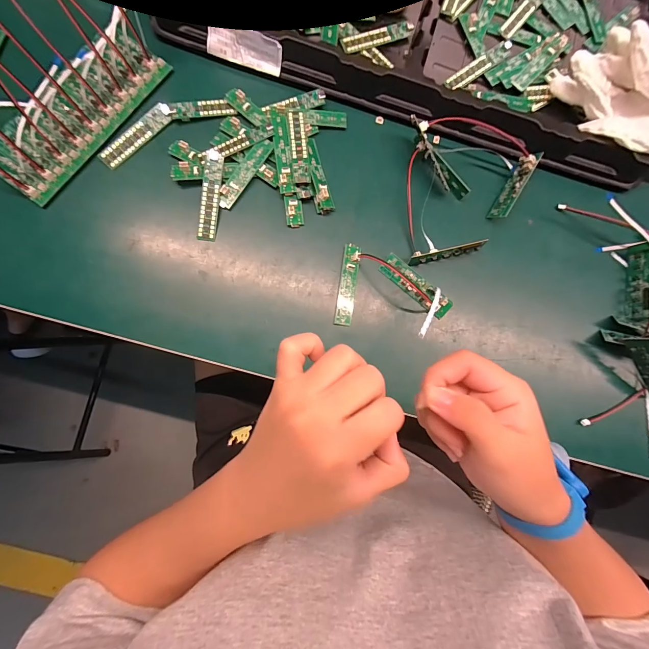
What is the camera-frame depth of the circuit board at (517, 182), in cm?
34.5
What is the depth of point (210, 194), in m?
0.321
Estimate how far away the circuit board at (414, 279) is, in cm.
33.2
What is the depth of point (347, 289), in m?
0.325
